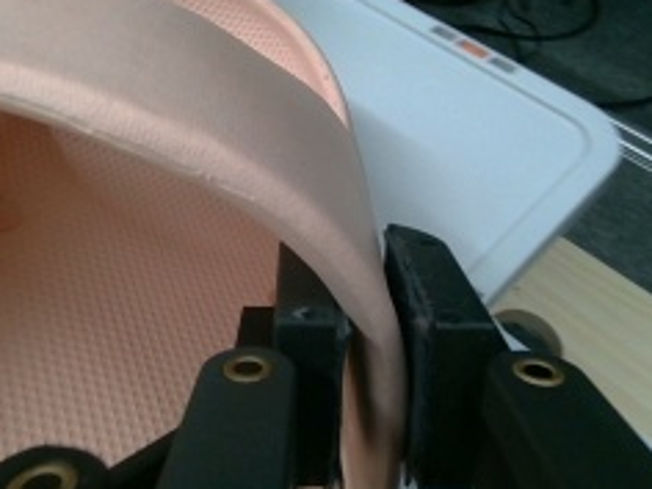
Checking the spot at (645, 396) against the spot at (399, 78), the farther from the camera turns out to be the spot at (645, 396).
Measured from the camera, the spot at (371, 136) is 8.2 inches away.
The depth of the spot at (600, 216) is 47.6 inches.
The camera depth at the spot at (584, 45) is 57.8 inches.
The spot at (473, 377) sits 2.9 inches from the camera.
